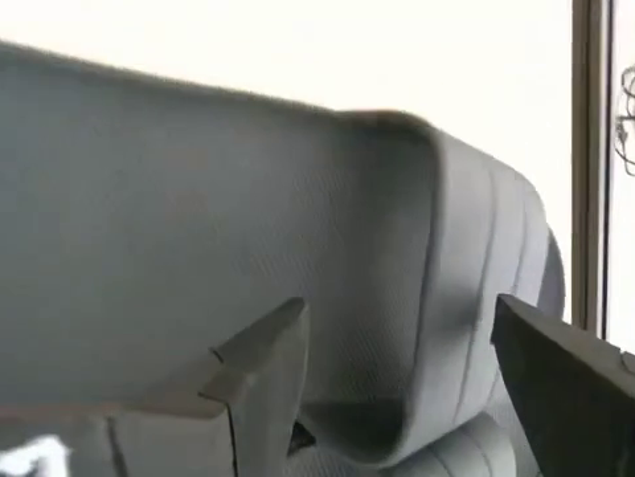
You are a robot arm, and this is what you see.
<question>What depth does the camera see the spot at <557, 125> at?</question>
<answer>In camera coordinates, the spot at <557, 125> has a depth of 26.5 cm.</answer>
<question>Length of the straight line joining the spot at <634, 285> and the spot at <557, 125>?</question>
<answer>The segment joining the spot at <634, 285> and the spot at <557, 125> has a length of 217.5 cm.</answer>
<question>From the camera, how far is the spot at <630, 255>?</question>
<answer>The spot at <630, 255> has a depth from the camera of 187.9 cm.</answer>
